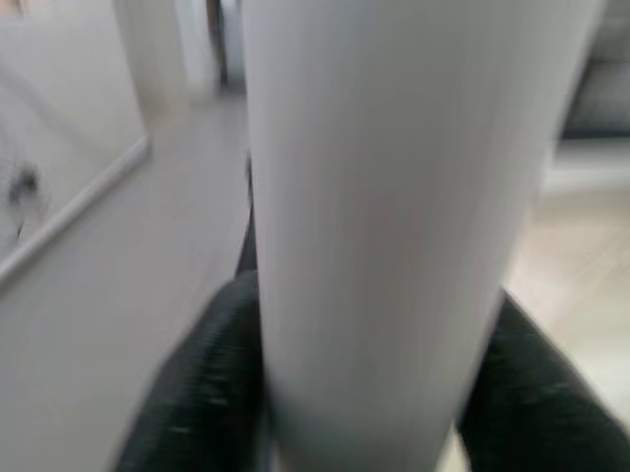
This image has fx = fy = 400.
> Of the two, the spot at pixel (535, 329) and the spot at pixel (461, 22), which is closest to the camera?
spot at pixel (461, 22)
